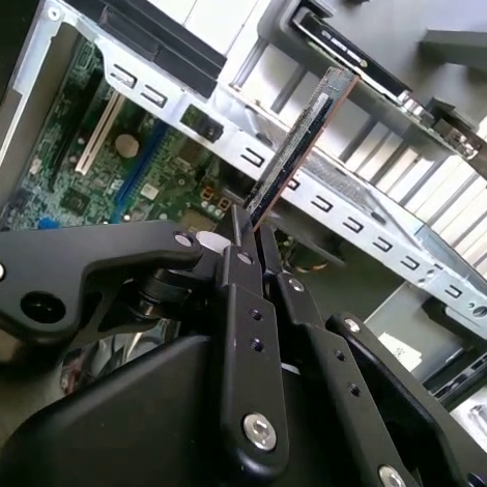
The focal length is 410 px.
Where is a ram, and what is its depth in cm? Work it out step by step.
Pixel: (307, 134)
Edge pixels: (248, 214), (346, 70)
Apparent size = √((346 - 248)² + (214 - 70)²) = 174 px
Actual size ≈ 5.7 cm
Distance from the camera = focal length × actual size / apparent size = 410 × 5.7 / 174 = 13.4 cm
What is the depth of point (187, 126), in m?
0.19
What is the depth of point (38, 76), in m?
0.19
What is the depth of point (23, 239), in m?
0.08
